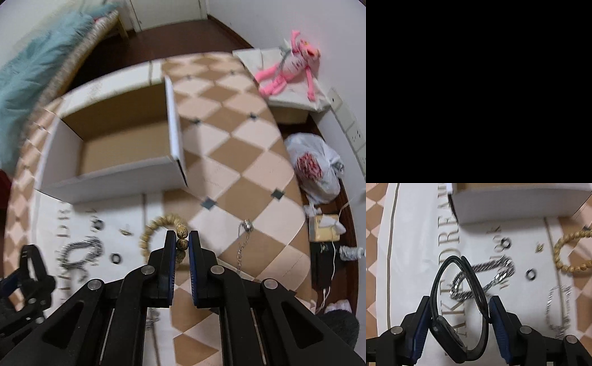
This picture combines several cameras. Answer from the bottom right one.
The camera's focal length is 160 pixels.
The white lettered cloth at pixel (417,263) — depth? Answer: Somewhere near 196 mm.
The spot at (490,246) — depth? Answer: Somewhere near 200 mm.
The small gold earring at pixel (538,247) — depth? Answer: Somewhere near 200 mm.
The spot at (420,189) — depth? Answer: Somewhere near 218 mm.
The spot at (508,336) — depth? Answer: Somewhere near 77 mm.
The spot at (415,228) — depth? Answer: Somewhere near 205 mm.
